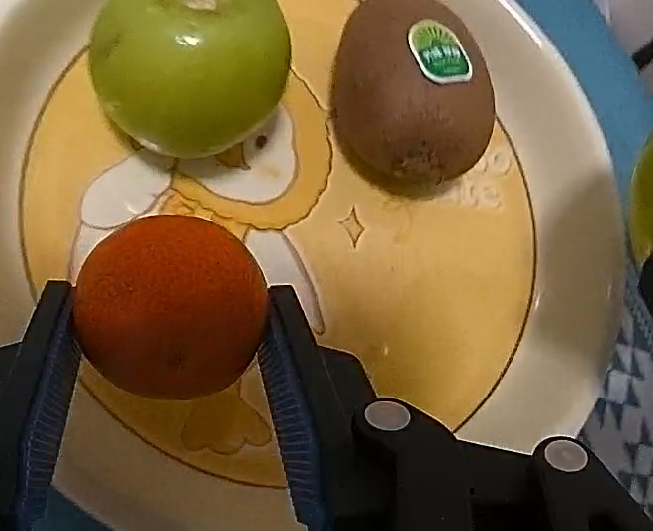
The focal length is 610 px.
A straight line from the surface at 438,322 to the surface at 124,287 would be 10.8 cm long.
The distance between the camera and the surface at 120,367 comes out to 10.6 cm.
The distance from the surface at 652,276 to the surface at 306,190 is 10.2 cm.
Seen from the camera, the surface at 652,276 lies at a depth of 12.1 cm.
